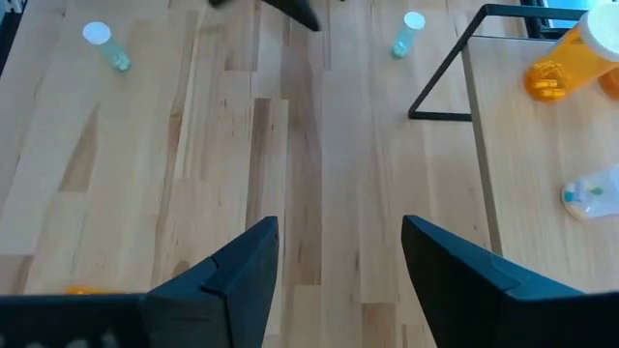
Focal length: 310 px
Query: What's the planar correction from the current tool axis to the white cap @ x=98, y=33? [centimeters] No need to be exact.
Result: 26 cm to the left, then 8 cm up.
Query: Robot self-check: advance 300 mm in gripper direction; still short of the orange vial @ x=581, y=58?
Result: No.
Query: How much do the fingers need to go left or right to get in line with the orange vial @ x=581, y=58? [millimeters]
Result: 176 mm to the right.
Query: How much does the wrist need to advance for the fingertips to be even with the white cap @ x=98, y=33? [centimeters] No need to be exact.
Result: 29 cm.
